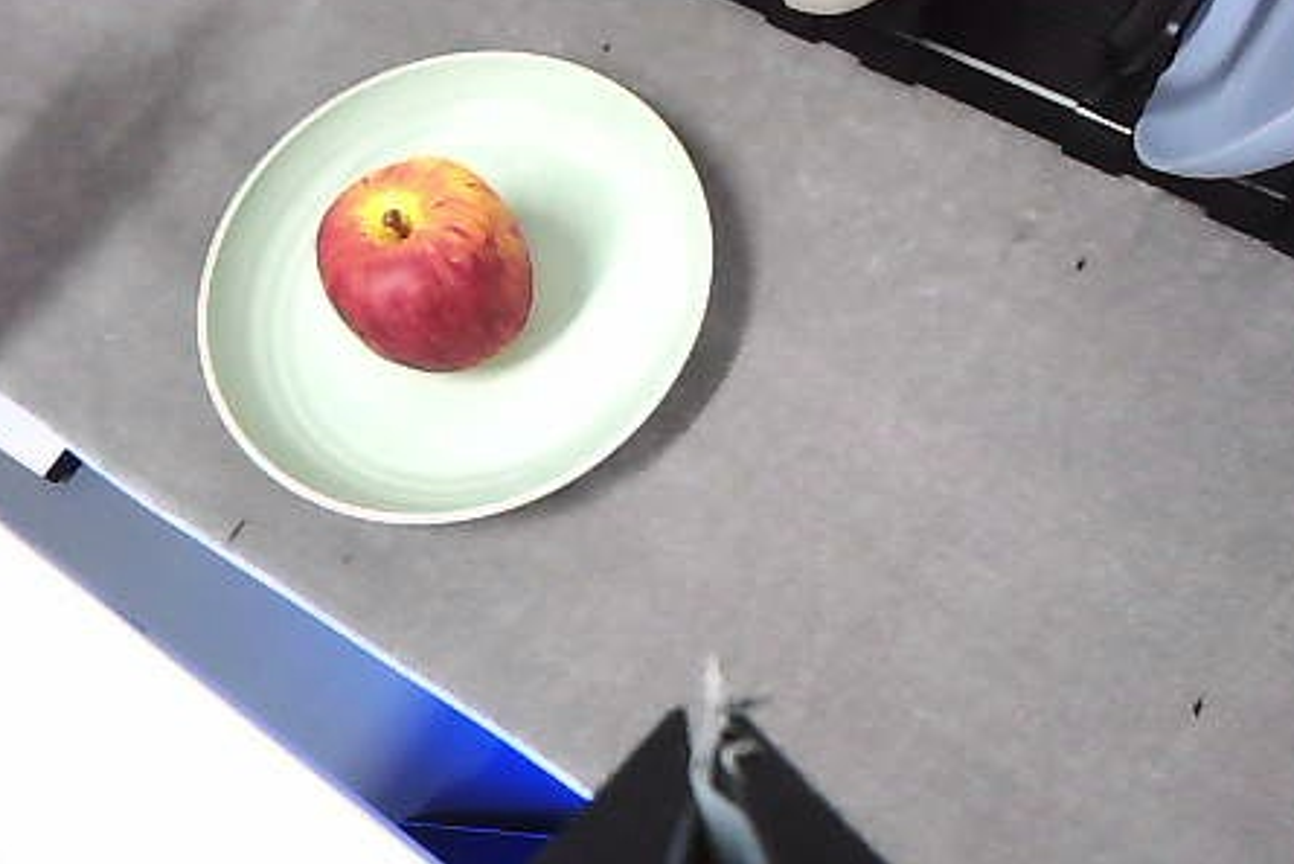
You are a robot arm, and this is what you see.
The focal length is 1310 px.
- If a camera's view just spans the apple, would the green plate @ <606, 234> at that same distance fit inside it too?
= no
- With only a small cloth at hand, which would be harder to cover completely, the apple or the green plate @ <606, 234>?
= the green plate
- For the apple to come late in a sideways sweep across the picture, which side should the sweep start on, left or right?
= right
